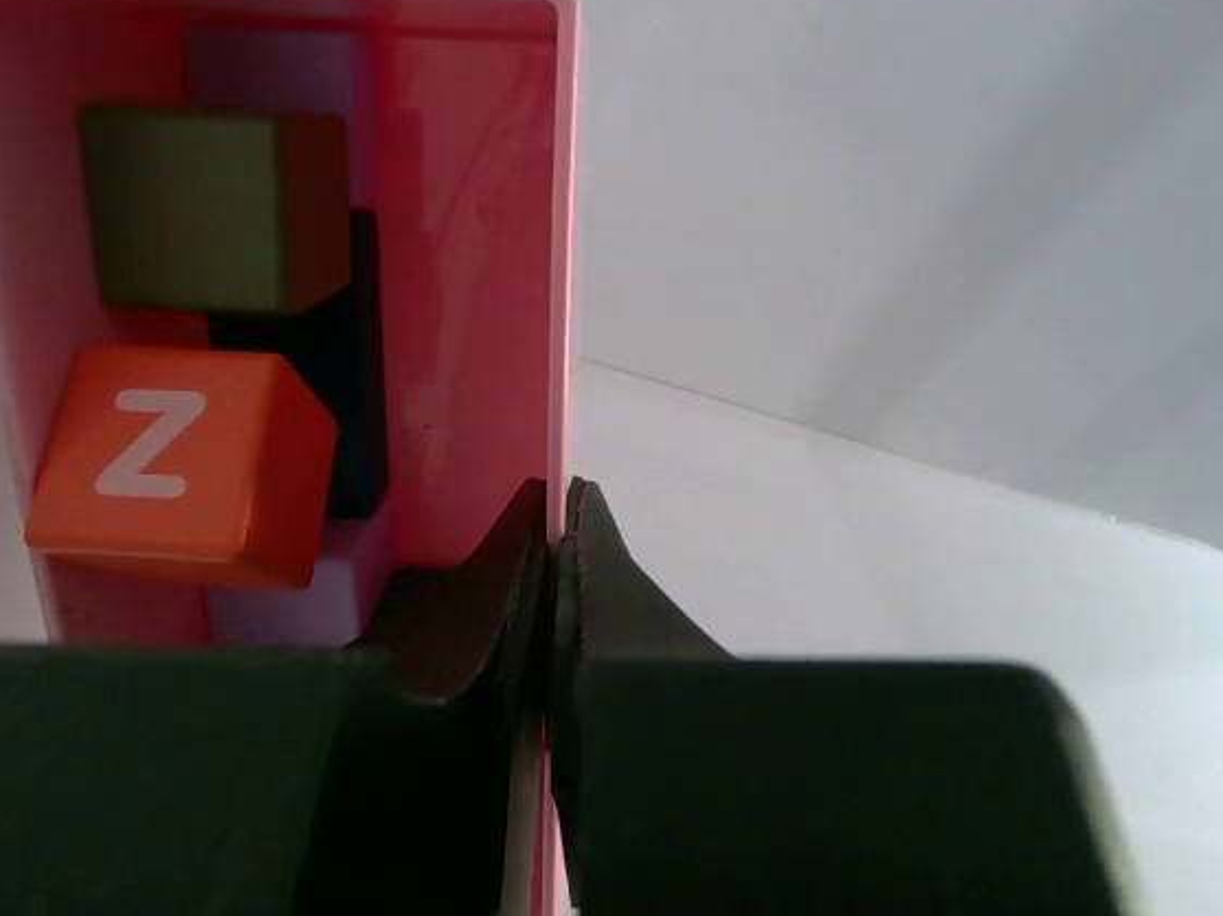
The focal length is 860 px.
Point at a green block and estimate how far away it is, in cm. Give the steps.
Position in the image: (216, 207)
Edges: (216, 113), (216, 310)
Span in the image = 310 − 113 = 197 px
Physical span ≈ 2.7 cm
Distance from the camera = focal length × physical span / span in the image = 860 × 2.7 / 197 = 11.8 cm
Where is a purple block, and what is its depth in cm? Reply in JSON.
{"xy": [328, 613], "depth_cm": 16.1}
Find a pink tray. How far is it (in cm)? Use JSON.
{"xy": [27, 38], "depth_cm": 10.8}
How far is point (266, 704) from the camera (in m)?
0.033
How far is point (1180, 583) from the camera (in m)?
0.719
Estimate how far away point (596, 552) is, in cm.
10.6
